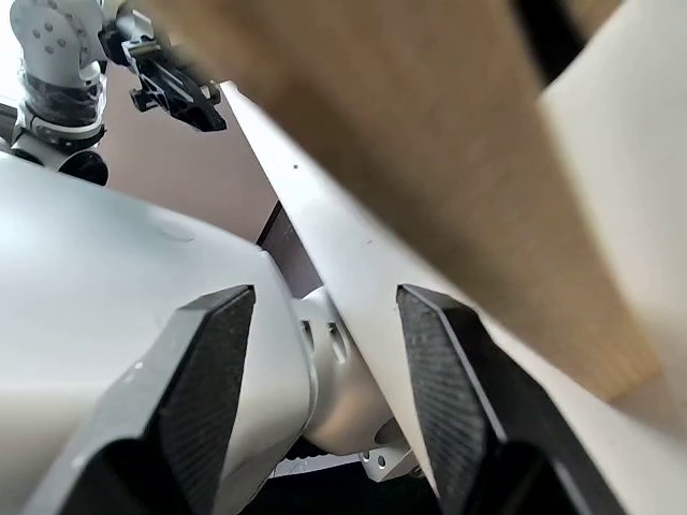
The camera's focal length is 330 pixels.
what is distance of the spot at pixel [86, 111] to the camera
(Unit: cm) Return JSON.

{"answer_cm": 32.2}

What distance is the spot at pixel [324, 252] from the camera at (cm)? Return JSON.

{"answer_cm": 25.8}

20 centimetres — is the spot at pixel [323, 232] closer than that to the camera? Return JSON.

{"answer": false}

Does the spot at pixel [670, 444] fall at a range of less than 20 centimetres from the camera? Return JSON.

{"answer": true}

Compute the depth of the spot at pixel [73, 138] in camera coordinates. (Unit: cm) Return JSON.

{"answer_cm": 33.2}

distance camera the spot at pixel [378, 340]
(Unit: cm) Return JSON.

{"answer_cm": 20.3}

